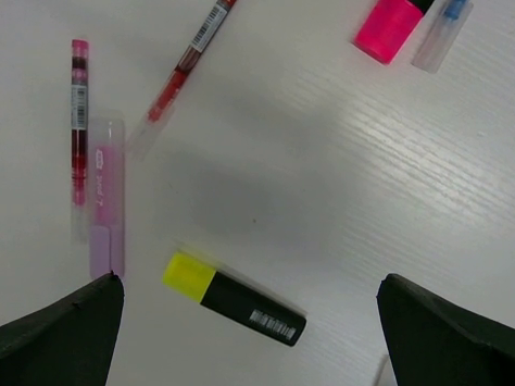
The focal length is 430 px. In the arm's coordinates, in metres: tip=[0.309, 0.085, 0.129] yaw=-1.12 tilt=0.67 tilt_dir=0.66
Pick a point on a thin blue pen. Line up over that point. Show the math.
Thin blue pen: at (451, 3)
Spot straight below the gripper: (285, 209)
Gap right in the image ≈ 0.095 m
Gap up in the image ≈ 0.126 m
Image right, in the arm's axes = (cos(yaw), sin(yaw)) = (cos(-1.12), sin(-1.12)) = (0.436, -0.900)
Image up, in the arm's axes = (-sin(yaw), cos(yaw)) = (0.900, 0.436)
Move = gap right * image right + gap up * image up = 0.095 * (0.436, -0.900) + 0.126 * (0.900, 0.436) = (0.155, -0.031) m
New position = tip + move = (0.309, 0.085) + (0.155, -0.031) = (0.464, 0.054) m
Distance to move = sqrt(0.155^2 + (-0.031)^2) = 0.158 m
Lined up already (within 0.02 m)? 0.158 >= 0.02, so no
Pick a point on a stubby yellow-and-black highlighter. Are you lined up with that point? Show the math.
Stubby yellow-and-black highlighter: at (234, 313)
Spot straight below the gripper: (285, 209)
Gap right in the image ≈ -0.035 m
Gap up in the image ≈ -0.072 m
Image right, in the arm's axes = (cos(yaw), sin(yaw)) = (cos(-1.12), sin(-1.12)) = (0.436, -0.900)
Image up, in the arm's axes = (-sin(yaw), cos(yaw)) = (0.900, 0.436)
Move = gap right * image right + gap up * image up = -0.035 * (0.436, -0.900) + (-0.072) * (0.900, 0.436) = (-0.080, 0.000) m
New position = tip + move = (0.309, 0.085) + (-0.080, 0.000) = (0.229, 0.085) m
Distance to move = sqrt((-0.080)^2 + 0.000^2) = 0.080 m
Lined up (within 0.02 m)? 0.080 >= 0.02, so no
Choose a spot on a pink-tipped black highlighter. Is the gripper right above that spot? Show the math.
Pink-tipped black highlighter: at (397, 9)
Spot straight below the gripper: (285, 209)
Gap right in the image ≈ 0.063 m
Gap up in the image ≈ 0.122 m
Image right, in the arm's axes = (cos(yaw), sin(yaw)) = (cos(-1.12), sin(-1.12)) = (0.436, -0.900)
Image up, in the arm's axes = (-sin(yaw), cos(yaw)) = (0.900, 0.436)
Move = gap right * image right + gap up * image up = 0.063 * (0.436, -0.900) + 0.122 * (0.900, 0.436) = (0.137, -0.004) m
New position = tip + move = (0.309, 0.085) + (0.137, -0.004) = (0.446, 0.081) m
Distance to move = sqrt(0.137^2 + (-0.004)^2) = 0.137 m
Lined up (within 0.02 m)? 0.137 >= 0.02, so no
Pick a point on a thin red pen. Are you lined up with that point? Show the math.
Thin red pen: at (196, 47)
Spot straight below the gripper: (285, 209)
Gap right in the image ≈ -0.057 m
Gap up in the image ≈ 0.104 m
Image right, in the arm's axes = (cos(yaw), sin(yaw)) = (cos(-1.12), sin(-1.12)) = (0.436, -0.900)
Image up, in the arm's axes = (-sin(yaw), cos(yaw)) = (0.900, 0.436)
Move = gap right * image right + gap up * image up = -0.057 * (0.436, -0.900) + 0.104 * (0.900, 0.436) = (0.069, 0.097) m
New position = tip + move = (0.309, 0.085) + (0.069, 0.097) = (0.378, 0.182) m
Distance to move = sqrt(0.069^2 + 0.097^2) = 0.119 m
Lined up (within 0.02 m)? 0.119 >= 0.02, so no
